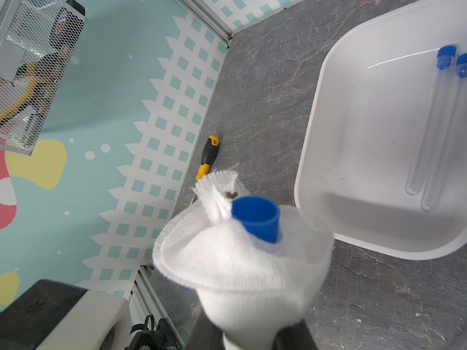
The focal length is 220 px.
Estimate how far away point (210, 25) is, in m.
0.688
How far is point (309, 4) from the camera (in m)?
0.462
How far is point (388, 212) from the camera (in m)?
0.255
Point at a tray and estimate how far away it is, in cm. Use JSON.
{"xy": [330, 119], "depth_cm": 31.0}
